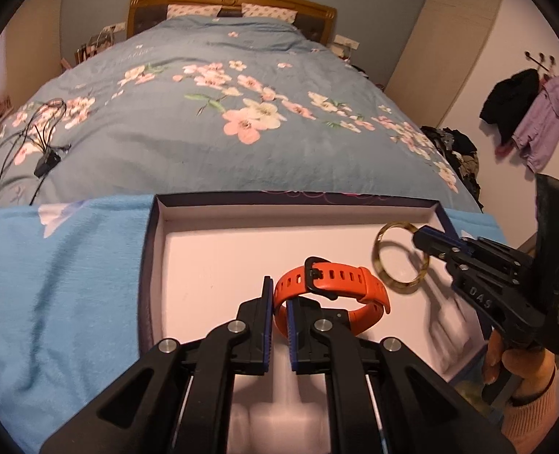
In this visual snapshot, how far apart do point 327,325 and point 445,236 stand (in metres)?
0.157

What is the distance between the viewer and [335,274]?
0.093 metres

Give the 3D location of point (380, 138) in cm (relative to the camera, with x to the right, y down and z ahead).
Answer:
(28.0, -24.3, 54.2)

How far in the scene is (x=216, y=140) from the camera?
0.319 m

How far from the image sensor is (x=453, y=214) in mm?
277

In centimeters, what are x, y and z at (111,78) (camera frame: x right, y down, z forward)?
(-55.2, -48.8, 45.2)

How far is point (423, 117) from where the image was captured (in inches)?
61.49

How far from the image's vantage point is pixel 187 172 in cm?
29.9

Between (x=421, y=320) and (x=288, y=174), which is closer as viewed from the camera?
(x=421, y=320)

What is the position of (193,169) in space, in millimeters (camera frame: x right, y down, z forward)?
(-125, -83, 302)

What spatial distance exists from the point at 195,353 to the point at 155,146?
0.321m

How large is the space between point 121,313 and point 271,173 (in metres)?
0.282

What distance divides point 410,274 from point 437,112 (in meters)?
2.013

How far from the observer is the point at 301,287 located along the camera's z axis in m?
0.094

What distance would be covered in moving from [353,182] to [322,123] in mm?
186

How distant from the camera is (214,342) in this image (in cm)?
6.5

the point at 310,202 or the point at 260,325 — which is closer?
the point at 260,325

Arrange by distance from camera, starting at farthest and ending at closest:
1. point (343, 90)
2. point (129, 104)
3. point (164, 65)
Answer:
1. point (343, 90)
2. point (164, 65)
3. point (129, 104)

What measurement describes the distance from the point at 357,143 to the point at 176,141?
376mm

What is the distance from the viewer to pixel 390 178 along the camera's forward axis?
1.370 ft

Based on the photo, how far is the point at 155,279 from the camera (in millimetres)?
127

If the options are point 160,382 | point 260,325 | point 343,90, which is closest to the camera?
point 160,382
